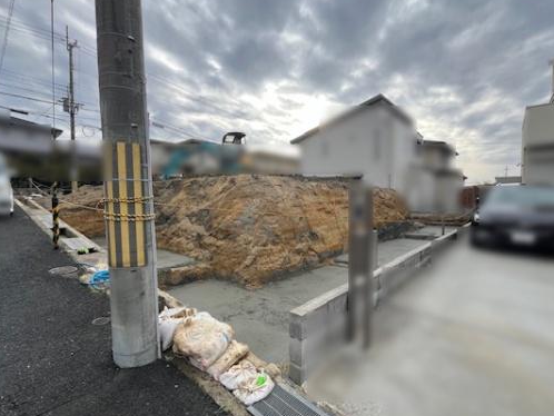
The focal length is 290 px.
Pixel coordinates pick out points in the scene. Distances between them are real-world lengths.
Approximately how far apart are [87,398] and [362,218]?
2.33 metres

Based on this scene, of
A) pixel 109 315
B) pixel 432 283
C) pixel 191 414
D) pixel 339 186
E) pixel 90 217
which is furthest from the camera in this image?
pixel 90 217

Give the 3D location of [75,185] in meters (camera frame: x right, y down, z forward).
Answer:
(-2.68, -0.30, 3.76)

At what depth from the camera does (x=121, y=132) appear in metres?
2.18

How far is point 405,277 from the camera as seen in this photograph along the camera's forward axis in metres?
1.45

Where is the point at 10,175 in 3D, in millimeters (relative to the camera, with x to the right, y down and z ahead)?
(-2457, -298, 2594)

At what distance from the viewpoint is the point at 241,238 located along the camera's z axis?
7768 millimetres

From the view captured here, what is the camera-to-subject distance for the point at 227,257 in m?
7.71

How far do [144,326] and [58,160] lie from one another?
1545mm

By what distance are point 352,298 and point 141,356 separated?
2.04 m

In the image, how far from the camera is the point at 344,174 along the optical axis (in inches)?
57.2

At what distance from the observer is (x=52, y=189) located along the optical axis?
351cm

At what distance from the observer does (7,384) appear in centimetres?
210

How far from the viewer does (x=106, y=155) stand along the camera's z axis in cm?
219

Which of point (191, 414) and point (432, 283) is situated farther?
point (191, 414)

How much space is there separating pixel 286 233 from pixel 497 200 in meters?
7.18

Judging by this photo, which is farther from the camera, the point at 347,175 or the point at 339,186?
the point at 339,186

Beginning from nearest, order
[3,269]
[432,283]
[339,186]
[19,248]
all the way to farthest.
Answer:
[432,283], [3,269], [19,248], [339,186]

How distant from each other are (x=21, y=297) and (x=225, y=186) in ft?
20.2

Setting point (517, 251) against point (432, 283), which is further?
point (432, 283)

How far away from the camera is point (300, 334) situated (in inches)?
83.9

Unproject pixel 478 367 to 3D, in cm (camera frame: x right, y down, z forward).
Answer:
(70, 56, 101)

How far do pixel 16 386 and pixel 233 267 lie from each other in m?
5.51
